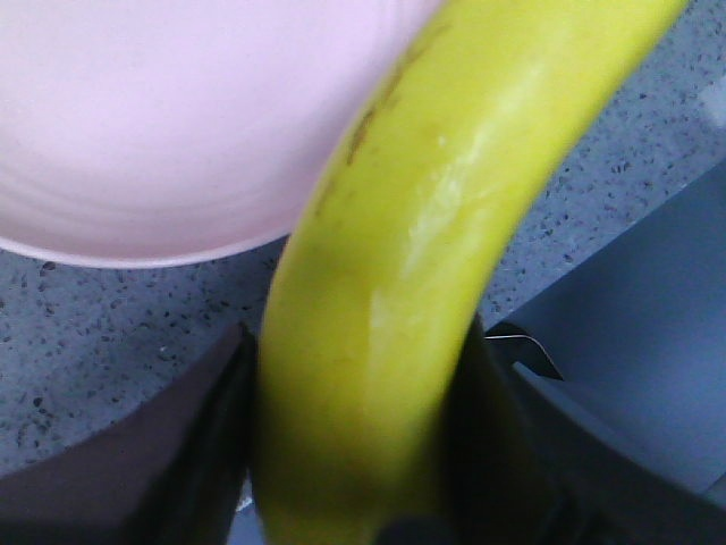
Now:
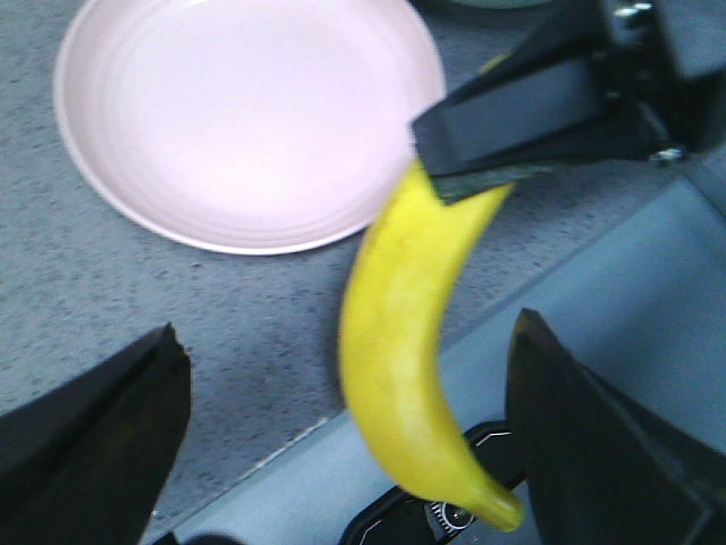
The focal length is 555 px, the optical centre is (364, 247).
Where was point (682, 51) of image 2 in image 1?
moved
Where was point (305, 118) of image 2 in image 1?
[223, 19]
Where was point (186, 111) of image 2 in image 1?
out of view
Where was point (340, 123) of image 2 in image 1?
[280, 29]
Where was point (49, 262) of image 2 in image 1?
out of view
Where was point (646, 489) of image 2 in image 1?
on the gripper
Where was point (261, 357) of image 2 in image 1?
hidden
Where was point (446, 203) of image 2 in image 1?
moved
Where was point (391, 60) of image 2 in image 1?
out of view
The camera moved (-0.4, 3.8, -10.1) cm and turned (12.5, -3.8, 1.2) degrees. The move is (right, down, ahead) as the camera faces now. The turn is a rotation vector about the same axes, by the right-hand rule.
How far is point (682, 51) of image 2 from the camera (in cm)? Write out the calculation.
In image 1: it moved, so can't triangulate
Estimated depth ≈ 13.3 cm
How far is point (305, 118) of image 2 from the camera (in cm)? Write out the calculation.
In image 1: (223, 19)
Lens distortion: small
With the camera's turn undone = (223, 19) rotated by (-12.5, 3.8, -1.2) degrees = (266, 155)
Parallax in x = 266 − 305 = -39 px
Pixels from centre = 266 − 364 = -98 px
Depth = (focal length × move right − pixels from centre × move ahead) / parallax = (555 × (-0.4) − (-98) × (-10.1)) / (-39) = (-222 − 989.8) / (-39) = -1211.8 / (-39) = 31.1 cm
